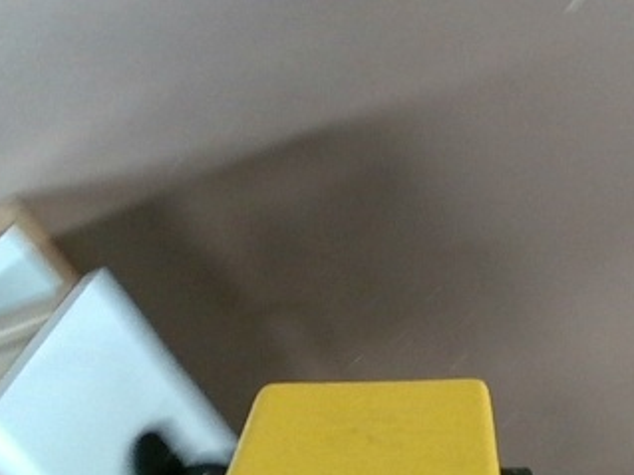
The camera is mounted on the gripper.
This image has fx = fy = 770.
* **lens-to-spot at x=344, y=144 distance:** 15.3 inches.
* **3D distance between the spot at x=78, y=271 and the spot at x=245, y=28:** 7.6 inches.
* **nearer item, the spot at x=428, y=98 vs the spot at x=430, y=295:** The spot at x=428, y=98.
* **the spot at x=430, y=34 depth (from camera):** 13.6 inches.
* **farther of the spot at x=88, y=388 and the spot at x=245, y=28:** The spot at x=245, y=28.
* **measured depth of the spot at x=78, y=271:** 18.8 inches.
